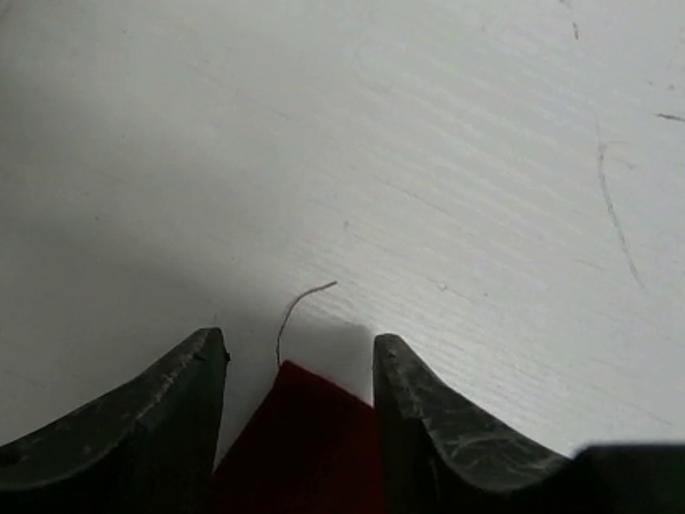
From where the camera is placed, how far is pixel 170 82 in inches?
5.81

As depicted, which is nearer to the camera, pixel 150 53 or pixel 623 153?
pixel 150 53

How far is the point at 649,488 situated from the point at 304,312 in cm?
11.9

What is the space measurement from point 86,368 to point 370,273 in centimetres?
6.9

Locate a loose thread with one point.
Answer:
[289, 309]

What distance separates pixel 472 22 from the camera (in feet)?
0.54

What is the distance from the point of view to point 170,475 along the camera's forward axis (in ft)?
0.35

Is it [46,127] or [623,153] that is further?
[623,153]

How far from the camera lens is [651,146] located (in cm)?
17.2

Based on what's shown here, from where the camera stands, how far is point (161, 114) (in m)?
0.15

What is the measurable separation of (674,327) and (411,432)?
0.346ft

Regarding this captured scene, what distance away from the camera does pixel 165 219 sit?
146 millimetres

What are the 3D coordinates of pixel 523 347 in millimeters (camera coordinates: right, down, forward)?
(45, 23, 163)

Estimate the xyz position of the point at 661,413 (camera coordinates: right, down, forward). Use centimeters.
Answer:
(8.3, 4.1, 16.9)

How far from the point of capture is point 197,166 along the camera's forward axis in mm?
148

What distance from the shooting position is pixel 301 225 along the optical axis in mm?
152

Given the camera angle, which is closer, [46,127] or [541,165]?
[46,127]
